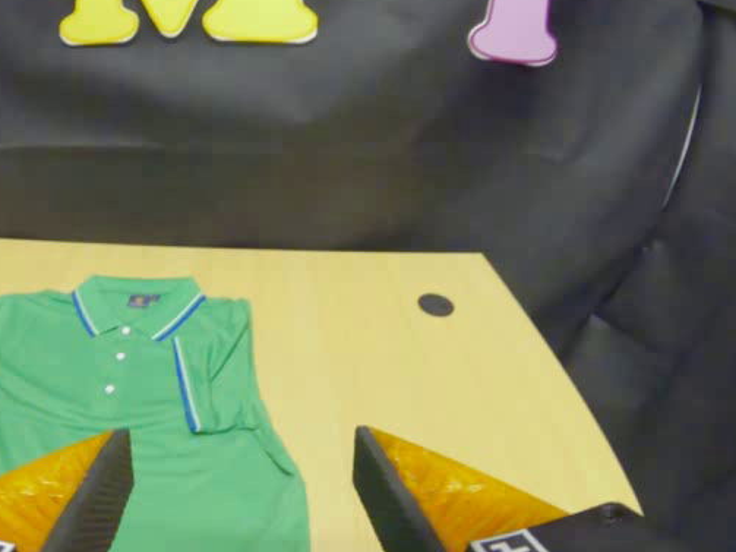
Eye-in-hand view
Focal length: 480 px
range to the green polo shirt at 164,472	0.357 meters
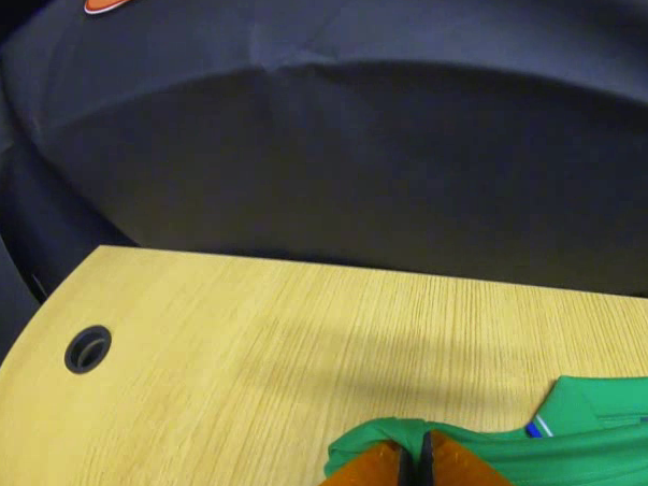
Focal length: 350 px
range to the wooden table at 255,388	0.211 meters
